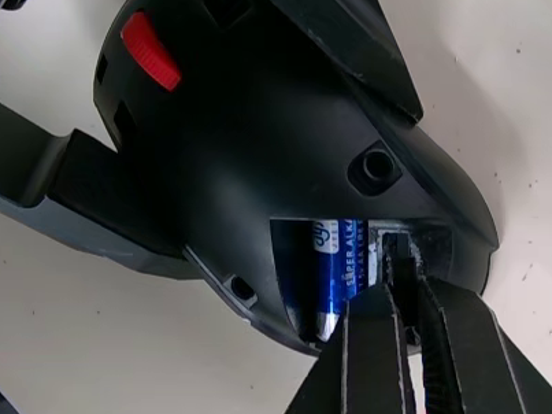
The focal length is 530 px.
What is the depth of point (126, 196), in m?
0.117
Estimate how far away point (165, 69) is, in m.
0.106
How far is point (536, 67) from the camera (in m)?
0.108
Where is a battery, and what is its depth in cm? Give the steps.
Pixel: (339, 239)
Endpoints: (316, 280), (366, 279)
Apparent span = sqrt((366 - 316)**2 + (280 - 279)**2) = 50 px
Real span ~ 1.1 cm
Distance from the camera = focal length * real span / apparent span = 530 * 1.1 / 50 = 11.7 cm
